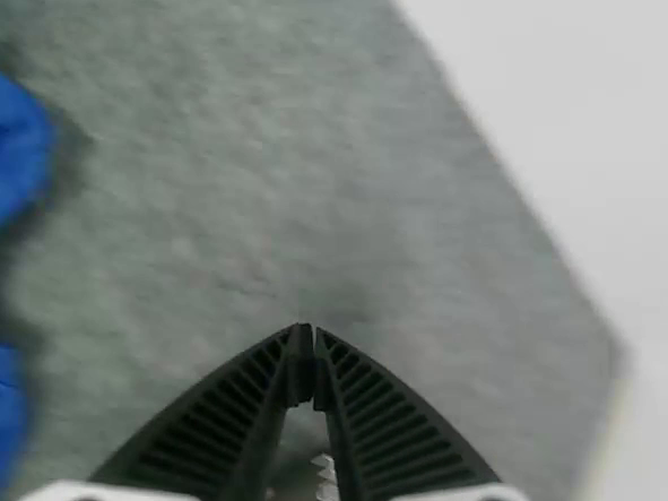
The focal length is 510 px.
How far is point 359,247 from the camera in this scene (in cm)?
36.8

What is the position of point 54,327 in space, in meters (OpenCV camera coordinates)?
(-0.140, 0.039, 0.260)

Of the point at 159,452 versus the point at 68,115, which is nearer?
the point at 159,452

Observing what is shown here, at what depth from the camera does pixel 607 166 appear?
0.430 metres

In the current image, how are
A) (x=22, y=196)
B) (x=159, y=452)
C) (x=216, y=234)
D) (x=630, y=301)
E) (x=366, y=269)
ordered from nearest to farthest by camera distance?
(x=159, y=452)
(x=22, y=196)
(x=216, y=234)
(x=366, y=269)
(x=630, y=301)

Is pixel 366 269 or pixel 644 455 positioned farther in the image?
pixel 644 455

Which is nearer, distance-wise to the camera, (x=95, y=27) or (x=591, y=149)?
(x=95, y=27)

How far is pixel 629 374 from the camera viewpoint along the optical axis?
1.870ft

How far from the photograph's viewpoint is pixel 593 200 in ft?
1.519

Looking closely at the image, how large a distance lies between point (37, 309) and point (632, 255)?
19.27 inches

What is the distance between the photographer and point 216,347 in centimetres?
30.4

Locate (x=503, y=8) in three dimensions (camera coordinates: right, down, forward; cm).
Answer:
(12.6, -18.0, 37.9)

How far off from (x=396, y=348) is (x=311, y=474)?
113mm

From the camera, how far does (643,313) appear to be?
534 millimetres

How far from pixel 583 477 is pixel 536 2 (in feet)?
1.452

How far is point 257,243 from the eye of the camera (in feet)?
1.060

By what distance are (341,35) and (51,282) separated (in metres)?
0.253

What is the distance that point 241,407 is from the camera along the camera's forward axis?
10.0cm

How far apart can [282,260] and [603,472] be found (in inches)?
17.13

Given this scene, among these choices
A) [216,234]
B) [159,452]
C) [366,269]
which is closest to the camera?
[159,452]

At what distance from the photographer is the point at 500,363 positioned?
1.462 feet

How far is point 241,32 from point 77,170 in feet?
0.443

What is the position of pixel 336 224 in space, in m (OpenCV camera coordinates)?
(0.002, -0.018, 0.357)
